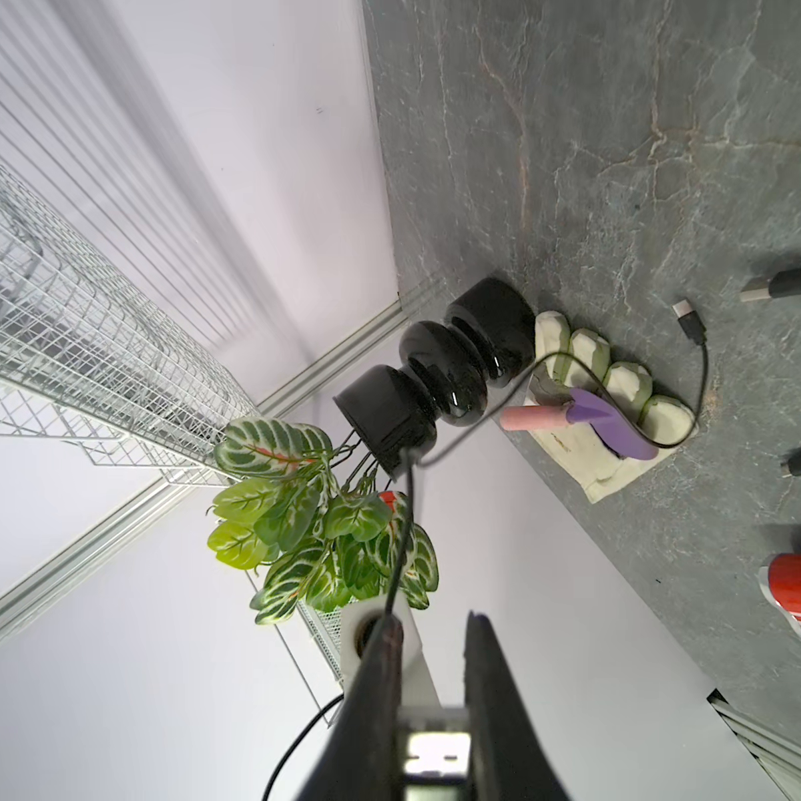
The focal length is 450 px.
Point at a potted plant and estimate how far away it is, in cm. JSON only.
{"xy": [310, 524], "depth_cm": 32.3}
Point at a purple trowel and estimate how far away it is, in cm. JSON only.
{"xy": [591, 410], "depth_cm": 39.0}
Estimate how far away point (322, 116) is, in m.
0.442
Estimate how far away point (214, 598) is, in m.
0.693
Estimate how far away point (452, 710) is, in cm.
7.3
